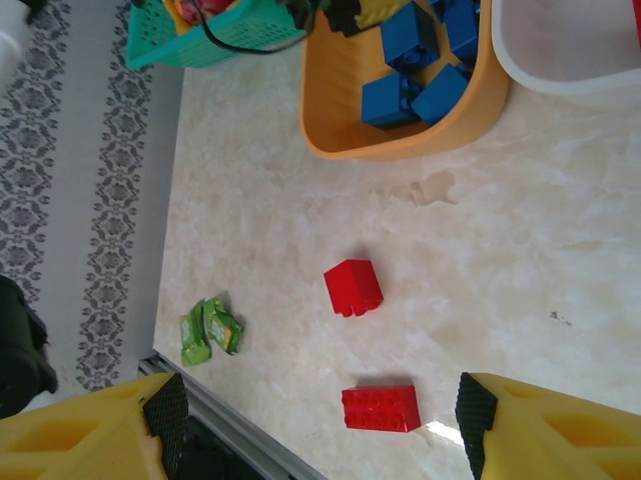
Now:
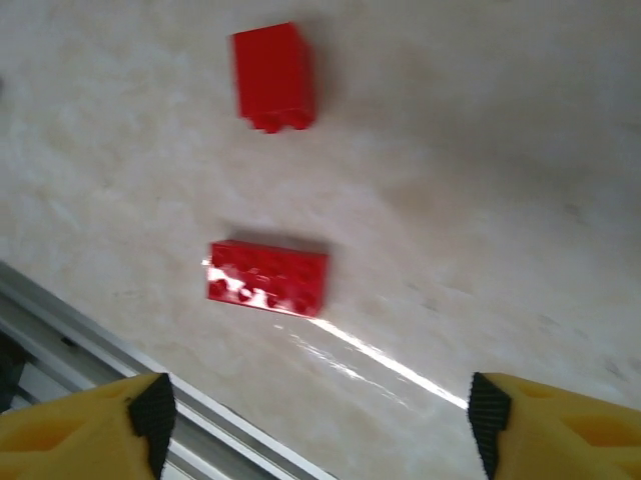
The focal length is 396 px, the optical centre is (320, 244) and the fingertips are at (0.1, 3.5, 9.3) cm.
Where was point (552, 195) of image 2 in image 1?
[536, 308]
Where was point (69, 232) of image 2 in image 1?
[281, 399]
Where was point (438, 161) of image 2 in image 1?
[455, 305]
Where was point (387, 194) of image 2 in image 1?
[434, 335]
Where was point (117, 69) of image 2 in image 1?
[289, 300]
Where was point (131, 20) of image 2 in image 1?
[291, 274]
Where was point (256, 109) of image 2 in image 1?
[342, 307]
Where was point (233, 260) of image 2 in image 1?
[355, 399]
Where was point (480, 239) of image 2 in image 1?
[501, 351]
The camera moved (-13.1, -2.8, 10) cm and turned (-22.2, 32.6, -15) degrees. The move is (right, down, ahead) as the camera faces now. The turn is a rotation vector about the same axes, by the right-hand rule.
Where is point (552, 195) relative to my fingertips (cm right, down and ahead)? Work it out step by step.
Same point in image 1: (536, 308)
Lens distortion: small
With the camera's turn undone = (536, 308) rotated by (22.2, -32.6, 15) degrees = (291, 171)
Parallax in x = 291 - 552 = -261 px
Pixels from centre = 291 - 320 = -29 px
Depth = (focal length · move right - pixels from centre · move ahead) / parallax = (396 · (-13.1) - (-29) · 10) / (-261) = (-5187.6 - (-290)) / (-261) = -4897.6 / (-261) = 18.8 cm
Right of the camera = (x - centre x) · depth / focal length = (552 - 320) · 18.8 / 396 = 11.0 cm
Down from the camera = (y - centre y) · depth / focal length = (195 - 244) · 18.8 / 396 = -2.3 cm
From the fingertips = (right, down, depth) - fingertips = (11.0, -2.3, 18.8) - (0.1, 3.5, 9.3) = (10.9, -5.8, 9.5) cm
Would the fingertips close on that exact spot? no
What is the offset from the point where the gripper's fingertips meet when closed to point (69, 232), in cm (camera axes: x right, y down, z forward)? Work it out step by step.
Same point in image 1: (281, 399)
Lens distortion: small
With the camera's turn undone = (281, 399) rotated by (22.2, -32.6, 15) degrees = (-8, 202)
Parallax in x = -8 - 69 = -77 px
Pixels from centre = -8 - 320 = -328 px
Depth = (focal length · move right - pixels from centre · move ahead) / parallax = (396 · (-13.1) - (-328) · 10) / (-77) = (-5187.6 - (-3280)) / (-77) = -1907.6 / (-77) = 24.8 cm
Right of the camera ≈ -15.9 cm
Down from the camera ≈ -0.7 cm
From the fingertips = (right, down, depth) - fingertips = (-15.9, -0.7, 24.8) - (0.1, 3.5, 9.3) = (-16.0, -4.2, 15.5) cm
Would the fingertips close on that exact spot? no
